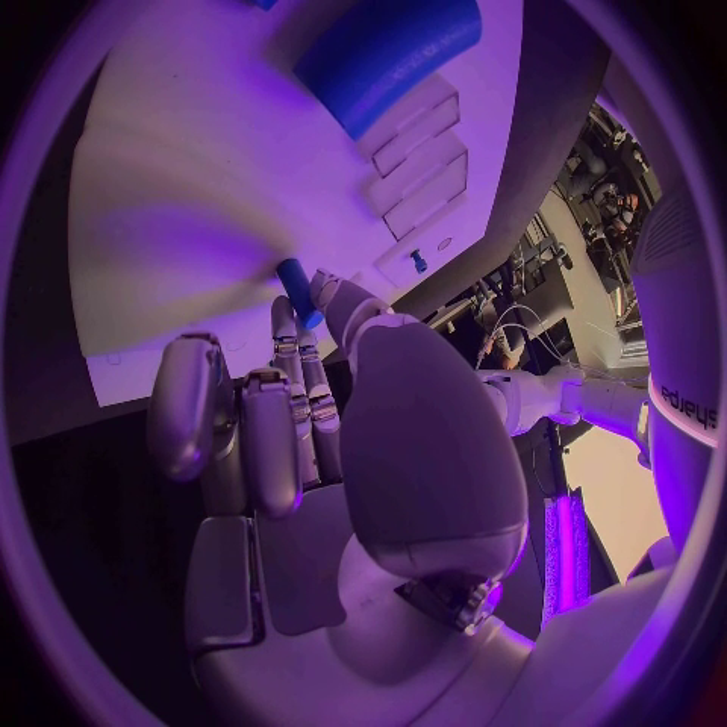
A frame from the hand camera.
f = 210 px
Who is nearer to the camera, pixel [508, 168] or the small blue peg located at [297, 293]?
The small blue peg located at [297, 293] is nearer the lens.
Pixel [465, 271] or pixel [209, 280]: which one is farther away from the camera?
Pixel [465, 271], I'd say.
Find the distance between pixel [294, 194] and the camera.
3.8 inches or so.
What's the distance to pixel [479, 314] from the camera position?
Somewhere near 62.4 inches.
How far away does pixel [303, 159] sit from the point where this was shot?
Approximately 3.2 inches.
